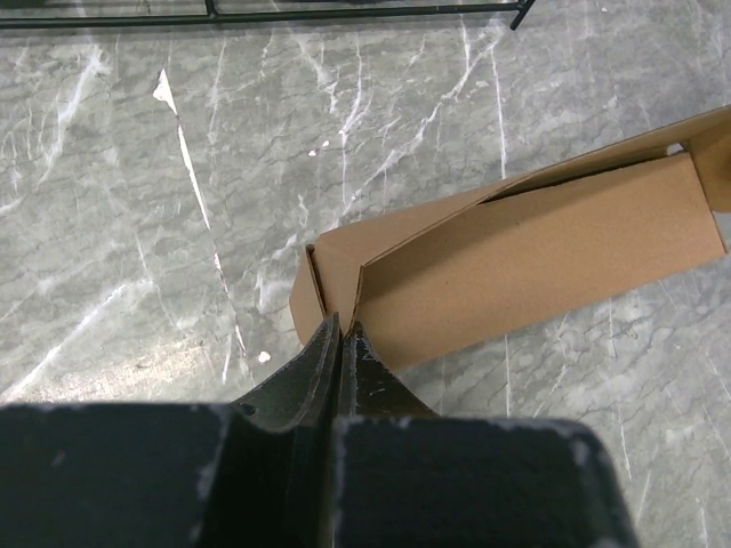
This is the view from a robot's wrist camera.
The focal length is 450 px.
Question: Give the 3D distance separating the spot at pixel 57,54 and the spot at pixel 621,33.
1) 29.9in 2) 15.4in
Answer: 2

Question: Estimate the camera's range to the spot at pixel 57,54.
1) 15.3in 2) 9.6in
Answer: 2

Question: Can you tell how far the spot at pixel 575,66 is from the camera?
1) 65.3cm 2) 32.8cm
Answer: 2

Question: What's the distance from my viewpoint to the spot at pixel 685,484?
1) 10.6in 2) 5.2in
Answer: 1

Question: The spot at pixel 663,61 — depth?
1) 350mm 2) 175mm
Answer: 1

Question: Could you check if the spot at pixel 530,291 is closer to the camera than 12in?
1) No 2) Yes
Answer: 2

